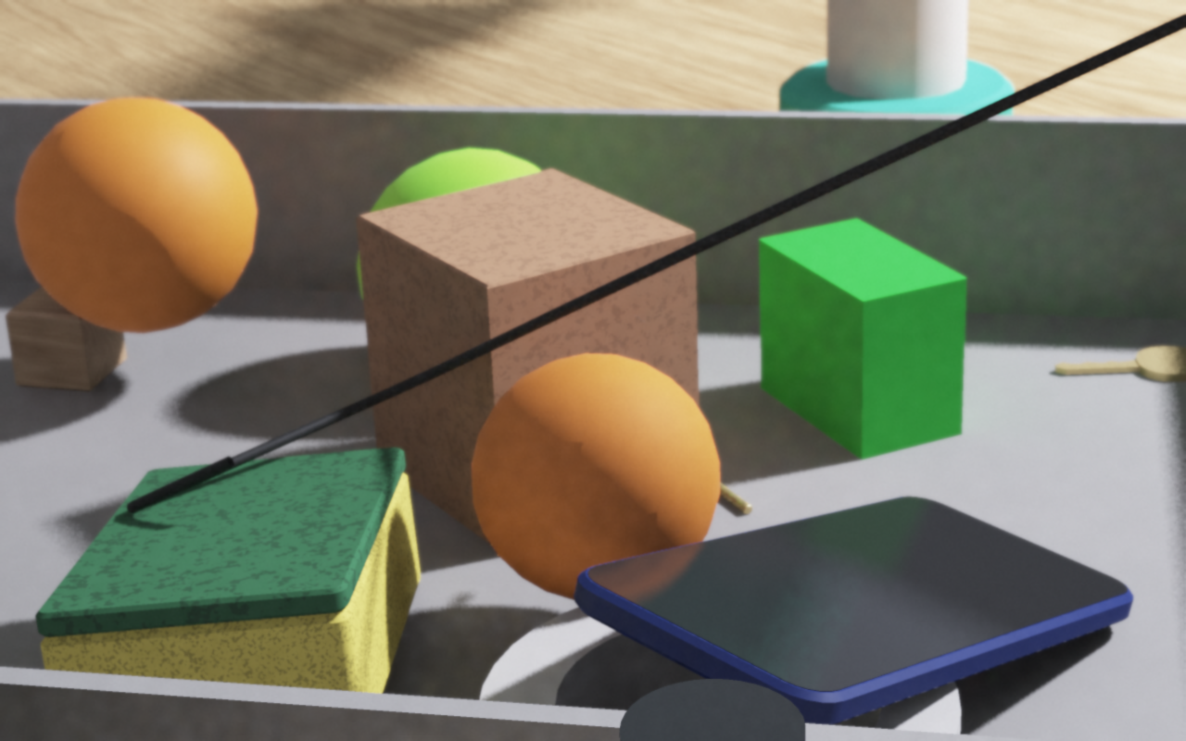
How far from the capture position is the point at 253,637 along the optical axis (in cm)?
49.6

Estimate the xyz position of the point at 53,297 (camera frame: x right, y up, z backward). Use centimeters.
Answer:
(-18.0, 2.4, -72.9)

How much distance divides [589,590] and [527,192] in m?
0.200

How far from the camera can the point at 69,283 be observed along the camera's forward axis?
0.712m

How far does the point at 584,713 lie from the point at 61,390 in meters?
0.386

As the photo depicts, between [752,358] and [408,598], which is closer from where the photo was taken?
[408,598]

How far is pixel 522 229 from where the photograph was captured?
2.092ft

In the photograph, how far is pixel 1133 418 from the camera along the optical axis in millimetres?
698

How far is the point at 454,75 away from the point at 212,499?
57.5 centimetres

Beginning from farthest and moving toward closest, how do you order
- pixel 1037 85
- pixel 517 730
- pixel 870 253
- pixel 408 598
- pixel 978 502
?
pixel 870 253
pixel 978 502
pixel 408 598
pixel 1037 85
pixel 517 730

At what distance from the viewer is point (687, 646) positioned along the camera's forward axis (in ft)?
1.579

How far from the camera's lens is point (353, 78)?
1116 mm

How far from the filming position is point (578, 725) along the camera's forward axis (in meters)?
0.415

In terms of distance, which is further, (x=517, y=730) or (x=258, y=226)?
(x=258, y=226)

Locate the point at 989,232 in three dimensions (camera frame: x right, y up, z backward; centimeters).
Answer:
(14.0, 4.9, -77.2)

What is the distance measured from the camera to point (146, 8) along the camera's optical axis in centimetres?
127.2

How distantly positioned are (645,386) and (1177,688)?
154 millimetres
